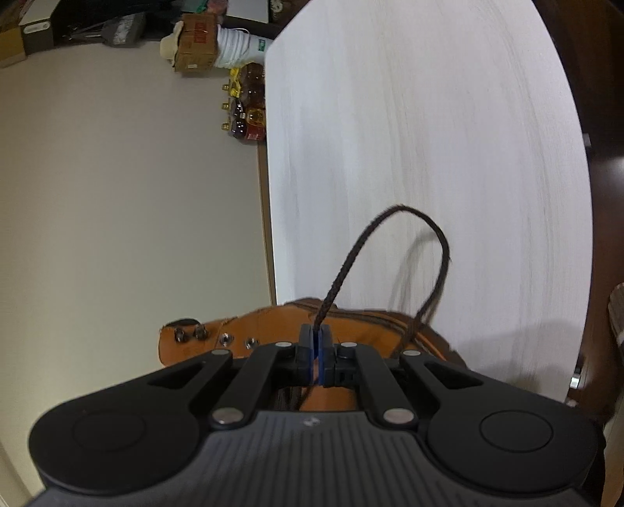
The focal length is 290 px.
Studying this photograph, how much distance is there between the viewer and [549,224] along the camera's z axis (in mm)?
114

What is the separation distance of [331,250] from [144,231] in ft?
4.890

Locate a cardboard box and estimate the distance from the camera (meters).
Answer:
(196, 42), 1.244 meters

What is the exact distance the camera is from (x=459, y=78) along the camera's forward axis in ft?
0.456

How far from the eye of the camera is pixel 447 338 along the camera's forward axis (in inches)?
7.27

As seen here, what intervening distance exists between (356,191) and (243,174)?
1.644 m

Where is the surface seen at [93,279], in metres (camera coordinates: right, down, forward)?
(-1.218, 0.067, 1.249)

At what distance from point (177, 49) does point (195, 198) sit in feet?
3.224

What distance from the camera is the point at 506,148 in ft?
0.419

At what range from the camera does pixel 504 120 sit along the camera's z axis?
0.123 metres

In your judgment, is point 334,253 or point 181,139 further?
point 181,139

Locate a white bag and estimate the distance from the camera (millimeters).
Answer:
(238,48), 1389 millimeters

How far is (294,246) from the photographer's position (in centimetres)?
36.8

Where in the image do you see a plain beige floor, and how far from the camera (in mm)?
[129, 194], 1356 mm

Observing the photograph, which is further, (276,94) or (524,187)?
(276,94)

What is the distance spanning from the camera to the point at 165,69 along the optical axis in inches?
54.84

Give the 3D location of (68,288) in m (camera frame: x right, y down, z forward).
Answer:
(-1.360, 0.119, 1.161)

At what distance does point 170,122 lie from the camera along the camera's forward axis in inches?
57.46

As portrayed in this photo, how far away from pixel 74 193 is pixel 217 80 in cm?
118.0

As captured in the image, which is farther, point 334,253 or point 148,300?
point 148,300
